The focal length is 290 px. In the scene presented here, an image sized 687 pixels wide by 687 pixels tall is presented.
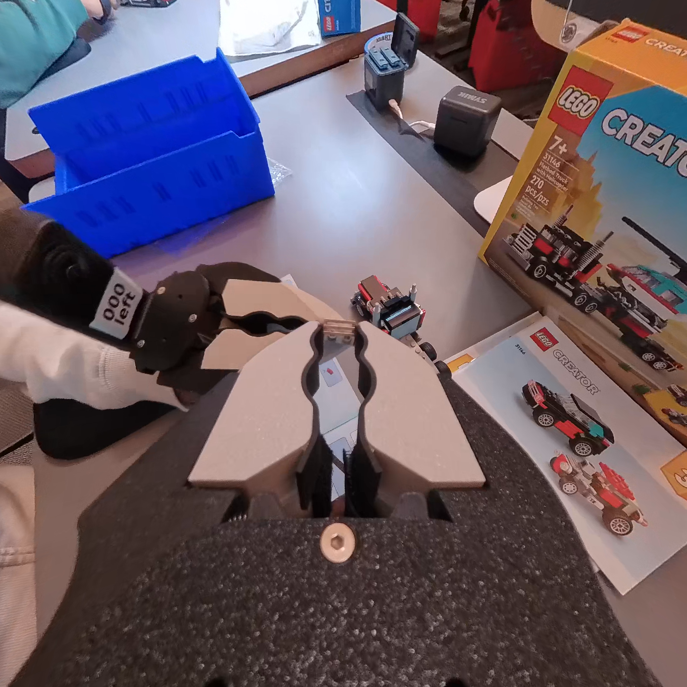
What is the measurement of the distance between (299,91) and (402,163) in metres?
0.289

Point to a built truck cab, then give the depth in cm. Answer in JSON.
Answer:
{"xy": [390, 311], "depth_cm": 27.2}

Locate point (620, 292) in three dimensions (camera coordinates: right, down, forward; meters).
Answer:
(0.218, -0.040, 0.227)

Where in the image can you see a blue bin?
(149, 160)

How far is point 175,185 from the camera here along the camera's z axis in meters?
0.357

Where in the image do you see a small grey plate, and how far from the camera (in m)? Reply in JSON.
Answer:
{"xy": [338, 327], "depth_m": 0.151}

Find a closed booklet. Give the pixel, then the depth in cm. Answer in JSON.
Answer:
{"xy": [557, 438], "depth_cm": 25.9}

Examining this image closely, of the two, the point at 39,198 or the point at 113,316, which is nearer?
the point at 113,316

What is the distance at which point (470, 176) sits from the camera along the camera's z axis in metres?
0.410

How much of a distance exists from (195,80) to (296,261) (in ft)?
1.099

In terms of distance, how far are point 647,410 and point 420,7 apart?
274.1cm

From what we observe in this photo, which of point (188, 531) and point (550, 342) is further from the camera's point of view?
point (550, 342)

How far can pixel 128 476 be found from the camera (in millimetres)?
64

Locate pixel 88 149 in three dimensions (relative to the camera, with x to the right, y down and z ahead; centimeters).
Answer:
(-39.3, -29.9, 44.5)

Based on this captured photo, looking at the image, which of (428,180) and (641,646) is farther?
(428,180)

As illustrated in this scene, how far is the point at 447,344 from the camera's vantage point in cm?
30.9

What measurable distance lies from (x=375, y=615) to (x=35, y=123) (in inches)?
26.18

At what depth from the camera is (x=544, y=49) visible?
5.209ft

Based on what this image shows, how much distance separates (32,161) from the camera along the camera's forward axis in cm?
48.4

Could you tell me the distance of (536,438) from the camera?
0.261m

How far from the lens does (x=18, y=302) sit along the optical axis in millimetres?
129
